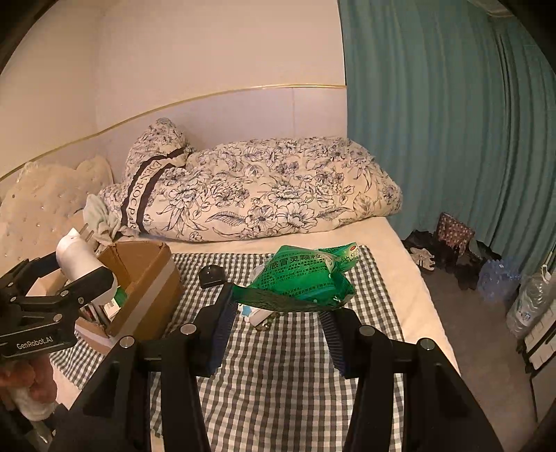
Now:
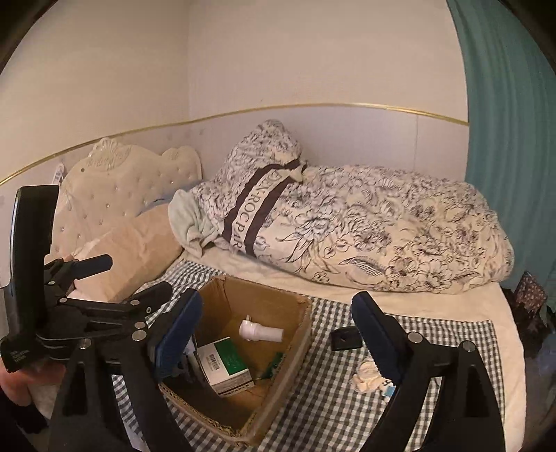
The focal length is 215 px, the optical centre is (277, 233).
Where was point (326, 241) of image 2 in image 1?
[194, 206]
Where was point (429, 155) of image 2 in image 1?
[307, 122]
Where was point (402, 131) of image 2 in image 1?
[279, 105]
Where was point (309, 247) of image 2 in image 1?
[181, 213]
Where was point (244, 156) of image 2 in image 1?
[136, 155]
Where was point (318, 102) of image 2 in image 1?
[202, 94]
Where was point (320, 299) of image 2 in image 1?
[192, 253]
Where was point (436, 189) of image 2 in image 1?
[301, 146]
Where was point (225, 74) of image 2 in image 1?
[125, 83]
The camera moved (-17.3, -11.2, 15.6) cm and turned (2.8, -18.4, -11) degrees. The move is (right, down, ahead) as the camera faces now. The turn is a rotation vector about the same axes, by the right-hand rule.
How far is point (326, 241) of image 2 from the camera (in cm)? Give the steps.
Match in image 1: (194, 206)
Lens distortion: too large to triangulate
Depth by eye ≈ 59.9 cm
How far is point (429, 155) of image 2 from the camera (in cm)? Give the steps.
Match in image 1: (307, 122)
Lens distortion: too large to triangulate
Depth by eye ≈ 91.6 cm
